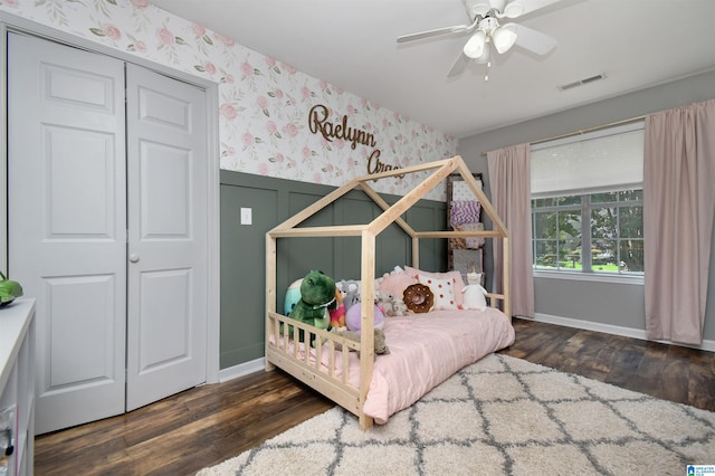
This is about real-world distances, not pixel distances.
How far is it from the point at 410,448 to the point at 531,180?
3304 millimetres

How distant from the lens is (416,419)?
1.70m

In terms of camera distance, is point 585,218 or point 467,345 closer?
point 467,345

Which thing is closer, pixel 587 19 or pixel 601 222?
pixel 587 19

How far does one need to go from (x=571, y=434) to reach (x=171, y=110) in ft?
9.40

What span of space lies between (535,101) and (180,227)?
3.43 metres

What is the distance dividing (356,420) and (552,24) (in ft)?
8.81

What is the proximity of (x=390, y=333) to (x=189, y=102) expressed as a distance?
79.8 inches

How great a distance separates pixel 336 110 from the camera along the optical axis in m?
2.92

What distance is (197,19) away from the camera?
6.65ft

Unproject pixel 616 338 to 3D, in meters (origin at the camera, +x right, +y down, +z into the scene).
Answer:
(2.50, 0.97, 3.10)

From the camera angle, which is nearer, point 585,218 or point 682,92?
point 682,92

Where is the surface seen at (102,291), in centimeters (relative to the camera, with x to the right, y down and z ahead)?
(-140, 29, 176)

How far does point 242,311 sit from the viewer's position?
91.2 inches

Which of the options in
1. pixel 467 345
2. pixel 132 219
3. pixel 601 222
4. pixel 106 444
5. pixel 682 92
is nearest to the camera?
pixel 106 444

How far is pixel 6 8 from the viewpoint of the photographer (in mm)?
1508

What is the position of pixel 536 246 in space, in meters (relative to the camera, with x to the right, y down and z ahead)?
(2.16, 0.10, 3.85)

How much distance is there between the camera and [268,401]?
1.91m

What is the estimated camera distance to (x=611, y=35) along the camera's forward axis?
2.17 meters

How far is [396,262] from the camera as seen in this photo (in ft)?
11.5

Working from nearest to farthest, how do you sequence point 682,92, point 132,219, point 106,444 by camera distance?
point 106,444 < point 132,219 < point 682,92

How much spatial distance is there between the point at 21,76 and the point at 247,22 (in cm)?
121

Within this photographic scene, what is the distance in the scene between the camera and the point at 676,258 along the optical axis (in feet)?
9.14
